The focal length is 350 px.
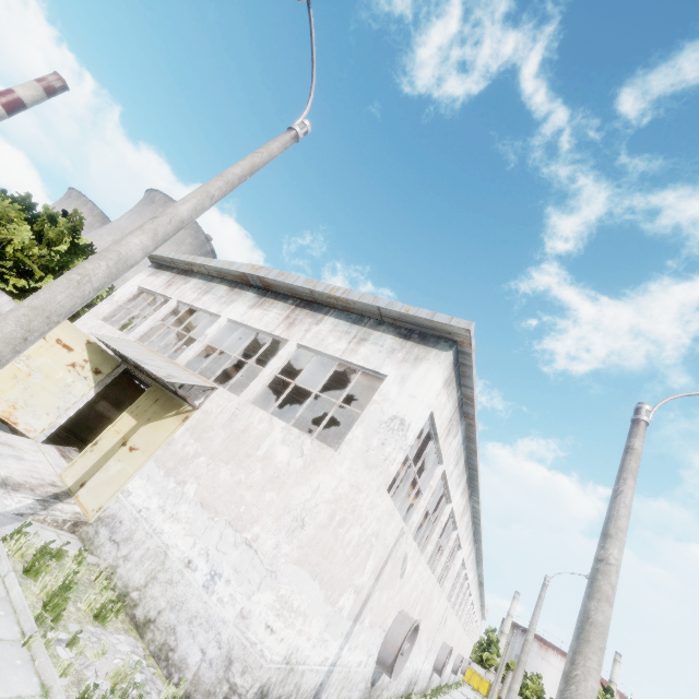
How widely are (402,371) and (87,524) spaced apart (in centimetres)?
968

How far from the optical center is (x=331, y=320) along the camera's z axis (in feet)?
40.9

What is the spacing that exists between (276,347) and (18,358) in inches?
423

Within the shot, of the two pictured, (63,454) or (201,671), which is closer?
(201,671)

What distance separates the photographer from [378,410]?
9422 millimetres

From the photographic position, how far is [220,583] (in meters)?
7.62

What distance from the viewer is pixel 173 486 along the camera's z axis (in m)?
9.66

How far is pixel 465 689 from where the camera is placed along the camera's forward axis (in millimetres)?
53344

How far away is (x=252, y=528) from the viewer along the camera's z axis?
8.24 meters

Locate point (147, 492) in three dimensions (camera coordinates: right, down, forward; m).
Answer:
(-5.64, 3.99, 9.78)

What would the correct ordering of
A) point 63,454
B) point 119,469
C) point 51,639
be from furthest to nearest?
point 63,454 > point 119,469 > point 51,639

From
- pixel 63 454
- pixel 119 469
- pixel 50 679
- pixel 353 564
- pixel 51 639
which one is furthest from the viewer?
pixel 63 454

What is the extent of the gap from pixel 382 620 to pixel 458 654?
37.7m

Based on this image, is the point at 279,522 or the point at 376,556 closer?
the point at 279,522

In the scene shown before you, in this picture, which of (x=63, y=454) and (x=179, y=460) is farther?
(x=63, y=454)

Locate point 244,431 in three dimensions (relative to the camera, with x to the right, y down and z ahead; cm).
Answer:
(-308, 241, 1023)

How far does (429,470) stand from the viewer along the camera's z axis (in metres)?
20.1

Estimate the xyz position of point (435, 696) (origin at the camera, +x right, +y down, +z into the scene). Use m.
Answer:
(6.24, 25.25, 25.45)

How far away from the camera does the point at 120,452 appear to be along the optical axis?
36.3ft

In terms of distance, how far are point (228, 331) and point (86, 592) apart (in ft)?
54.1

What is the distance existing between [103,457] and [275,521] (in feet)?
22.4

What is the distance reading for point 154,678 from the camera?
21.4 ft

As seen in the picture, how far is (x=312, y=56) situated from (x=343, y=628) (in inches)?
508
